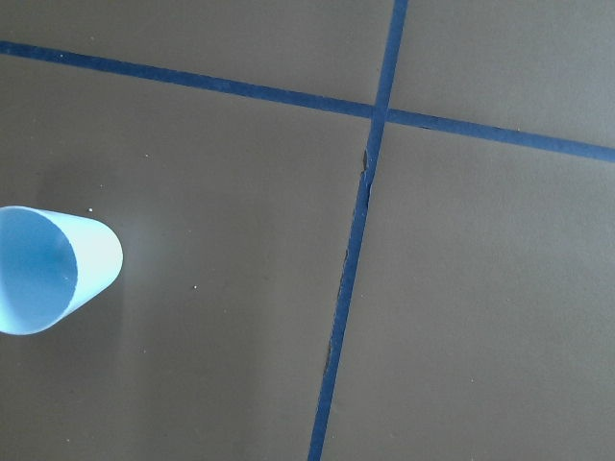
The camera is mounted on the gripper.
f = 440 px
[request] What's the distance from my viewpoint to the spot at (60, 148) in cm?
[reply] 34.1 centimetres.
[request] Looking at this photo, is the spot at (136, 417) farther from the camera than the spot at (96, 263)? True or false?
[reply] True.
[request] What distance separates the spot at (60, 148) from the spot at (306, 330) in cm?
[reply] Just about 23.6 centimetres.
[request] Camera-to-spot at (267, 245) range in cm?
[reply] The spot at (267, 245) sits about 34.2 centimetres away.
